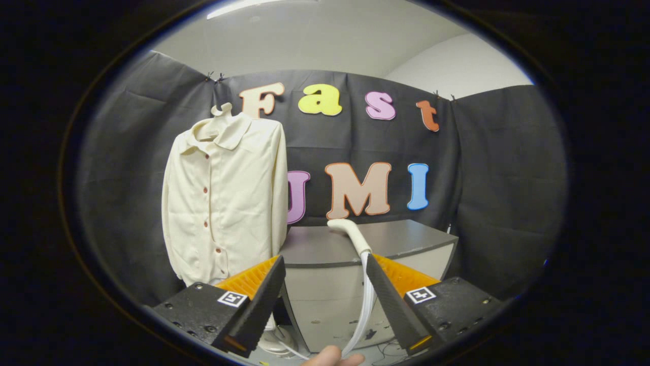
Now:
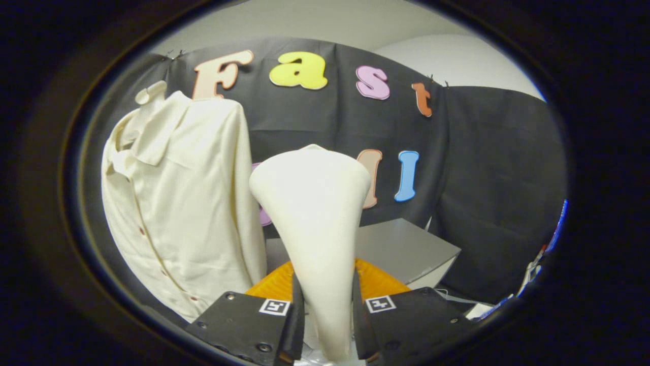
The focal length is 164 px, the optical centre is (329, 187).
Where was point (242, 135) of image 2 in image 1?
[282, 141]
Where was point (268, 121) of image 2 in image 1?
[299, 140]
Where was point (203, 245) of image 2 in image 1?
[247, 196]
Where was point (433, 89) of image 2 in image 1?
[439, 105]
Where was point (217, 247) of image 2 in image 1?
[258, 197]
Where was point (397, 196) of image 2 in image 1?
[409, 204]
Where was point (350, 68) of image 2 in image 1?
[359, 95]
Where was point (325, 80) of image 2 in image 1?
[340, 107]
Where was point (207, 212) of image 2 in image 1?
[257, 176]
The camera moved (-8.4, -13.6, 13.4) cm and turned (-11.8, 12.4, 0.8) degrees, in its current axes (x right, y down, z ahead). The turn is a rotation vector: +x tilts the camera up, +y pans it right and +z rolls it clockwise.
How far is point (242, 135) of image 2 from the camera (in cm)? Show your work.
Same point in image 1: (282, 141)
Lens distortion: too large to triangulate
Depth: about 20.2 cm
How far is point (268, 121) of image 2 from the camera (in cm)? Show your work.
Same point in image 1: (299, 140)
Lens distortion: too large to triangulate
Depth: about 52.1 cm
